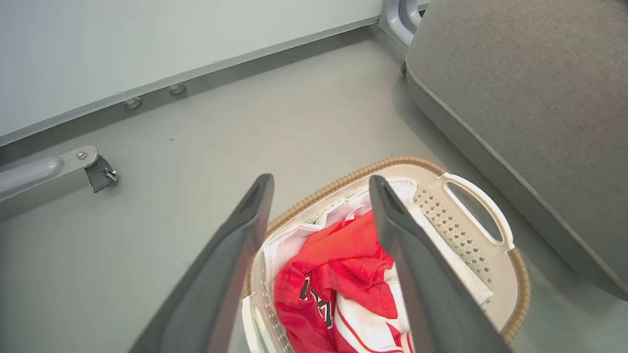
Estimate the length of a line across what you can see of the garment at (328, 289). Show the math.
True size ≈ 13.6 cm
Edge pixels: (274, 302), (384, 277)
Apparent size = √((384 - 274)² + (302 - 277)²) = 113 px
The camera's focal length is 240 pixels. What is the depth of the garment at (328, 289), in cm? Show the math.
Distance = focal length · true size / apparent size = 240 · 13.6 / 113 = 28.9 cm
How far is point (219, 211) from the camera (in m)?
0.437
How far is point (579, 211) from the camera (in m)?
0.300
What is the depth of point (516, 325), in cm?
23.3
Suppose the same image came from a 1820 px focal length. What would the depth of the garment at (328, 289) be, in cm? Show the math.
Distance = focal length · true size / apparent size = 1820 · 13.6 / 113 = 219.0 cm
